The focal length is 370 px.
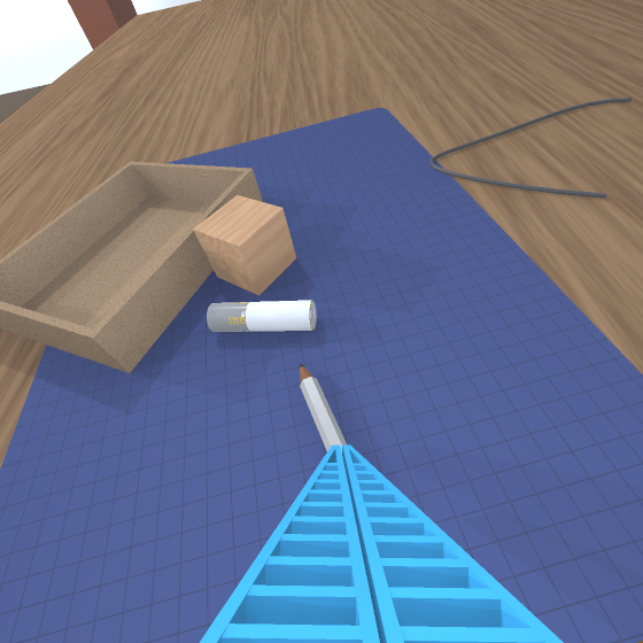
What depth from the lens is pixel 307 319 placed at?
0.211 metres

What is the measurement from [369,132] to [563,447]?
34.4 cm

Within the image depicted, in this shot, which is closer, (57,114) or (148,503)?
(148,503)

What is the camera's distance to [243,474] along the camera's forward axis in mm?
174

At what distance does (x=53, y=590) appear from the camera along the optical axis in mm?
155

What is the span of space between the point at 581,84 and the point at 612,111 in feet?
0.234

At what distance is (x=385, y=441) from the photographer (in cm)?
17.3

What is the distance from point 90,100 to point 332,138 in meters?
0.526

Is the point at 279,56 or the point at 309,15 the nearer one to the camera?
the point at 279,56

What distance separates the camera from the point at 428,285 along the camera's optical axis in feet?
0.763

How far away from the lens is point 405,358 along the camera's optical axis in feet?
0.657

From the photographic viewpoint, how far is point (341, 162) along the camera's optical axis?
35.3 centimetres

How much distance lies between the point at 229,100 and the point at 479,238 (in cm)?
44.7

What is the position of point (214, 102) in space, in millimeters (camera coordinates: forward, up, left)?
(529, 317, 155)

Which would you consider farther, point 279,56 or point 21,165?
point 279,56

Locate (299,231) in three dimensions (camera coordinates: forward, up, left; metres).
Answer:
(0.292, 0.072, 0.018)

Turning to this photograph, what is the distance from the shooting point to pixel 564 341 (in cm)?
19.2
